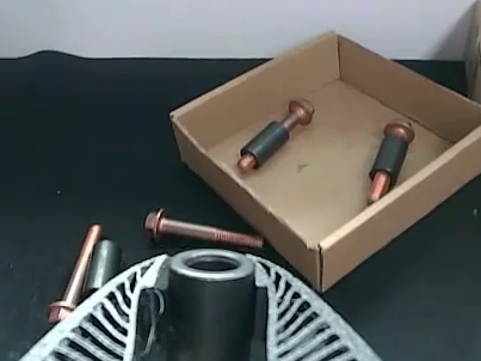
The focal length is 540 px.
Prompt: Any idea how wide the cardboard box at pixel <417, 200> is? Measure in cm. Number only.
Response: 15.7

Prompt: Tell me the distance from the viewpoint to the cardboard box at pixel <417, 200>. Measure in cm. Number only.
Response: 30.9

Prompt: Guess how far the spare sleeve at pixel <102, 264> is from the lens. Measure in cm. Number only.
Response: 31.4

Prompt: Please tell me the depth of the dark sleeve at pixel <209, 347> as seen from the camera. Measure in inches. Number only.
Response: 4.7

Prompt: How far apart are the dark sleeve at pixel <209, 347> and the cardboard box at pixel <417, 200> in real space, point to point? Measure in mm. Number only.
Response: 223

